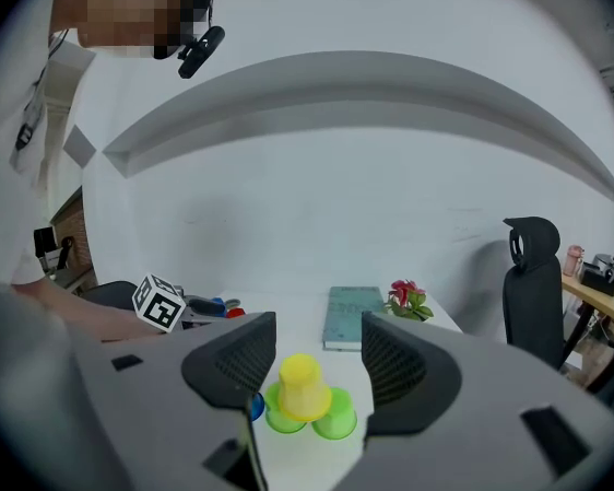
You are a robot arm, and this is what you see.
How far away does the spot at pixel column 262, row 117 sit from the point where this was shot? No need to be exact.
about 46 centimetres
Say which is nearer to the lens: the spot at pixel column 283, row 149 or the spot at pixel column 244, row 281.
the spot at pixel column 283, row 149
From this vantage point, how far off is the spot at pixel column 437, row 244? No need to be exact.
about 48 centimetres
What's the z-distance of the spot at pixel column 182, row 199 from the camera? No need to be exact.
about 60 centimetres
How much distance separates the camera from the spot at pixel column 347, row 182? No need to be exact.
about 48 centimetres
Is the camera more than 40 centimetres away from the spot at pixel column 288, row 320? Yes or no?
yes
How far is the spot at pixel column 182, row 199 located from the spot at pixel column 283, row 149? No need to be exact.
about 48 centimetres
